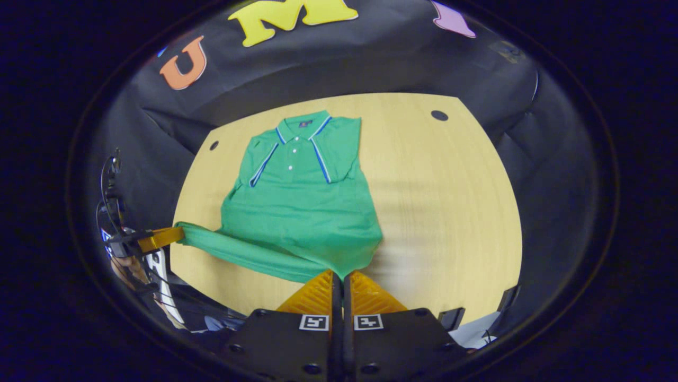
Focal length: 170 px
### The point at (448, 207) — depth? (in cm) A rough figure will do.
28 cm

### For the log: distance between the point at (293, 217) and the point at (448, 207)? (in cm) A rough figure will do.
31 cm

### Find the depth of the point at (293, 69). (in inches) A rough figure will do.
15 in

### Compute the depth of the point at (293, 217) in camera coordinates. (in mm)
331 mm

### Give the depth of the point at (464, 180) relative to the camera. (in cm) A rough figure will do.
30 cm

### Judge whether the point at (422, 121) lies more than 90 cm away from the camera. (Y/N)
N

